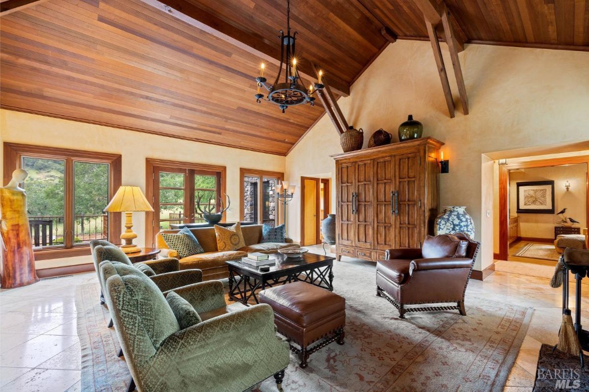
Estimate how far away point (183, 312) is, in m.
1.442
